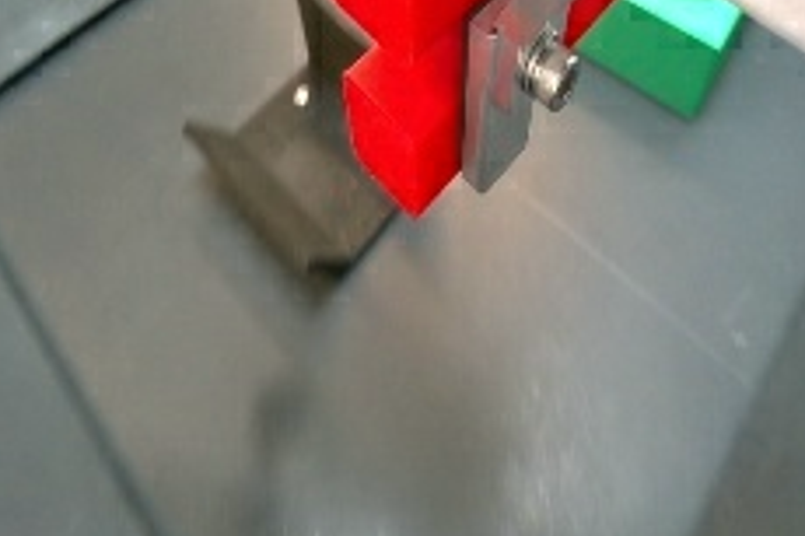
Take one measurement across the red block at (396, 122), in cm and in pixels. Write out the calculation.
True span ~ 2.7 cm
Edge pixels: (351, 122), (460, 122)
Span in the image = 460 - 351 = 109 px
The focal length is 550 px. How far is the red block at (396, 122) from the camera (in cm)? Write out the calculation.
Depth = focal length * true span / span in the image = 550 * 2.7 / 109 = 13.6 cm
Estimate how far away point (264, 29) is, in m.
0.434
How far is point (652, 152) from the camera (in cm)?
36.1
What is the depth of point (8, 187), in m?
0.375
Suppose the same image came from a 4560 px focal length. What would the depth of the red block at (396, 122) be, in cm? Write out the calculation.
Depth = focal length * true span / span in the image = 4560 * 2.7 / 109 = 113.0 cm
